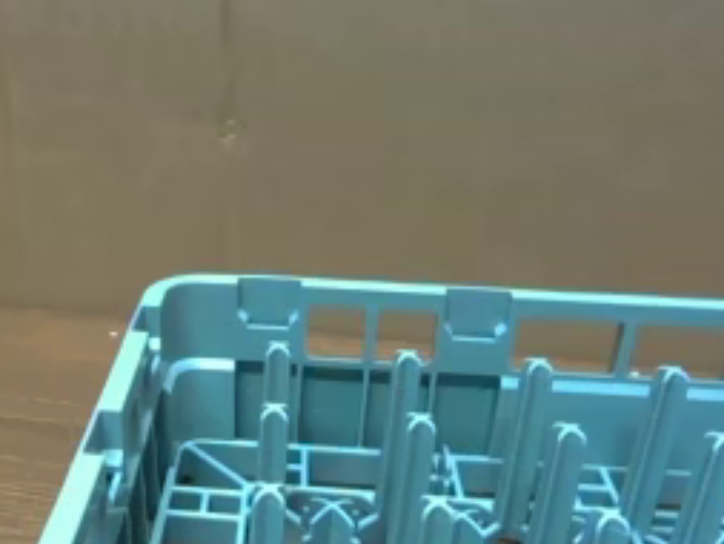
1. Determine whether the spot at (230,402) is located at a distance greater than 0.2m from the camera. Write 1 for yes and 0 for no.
1
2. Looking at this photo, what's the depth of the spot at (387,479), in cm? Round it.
40cm
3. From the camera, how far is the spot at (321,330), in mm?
468mm
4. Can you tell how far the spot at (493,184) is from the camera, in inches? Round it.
23in
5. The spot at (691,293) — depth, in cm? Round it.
61cm
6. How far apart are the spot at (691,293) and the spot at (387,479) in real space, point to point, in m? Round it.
0.29m
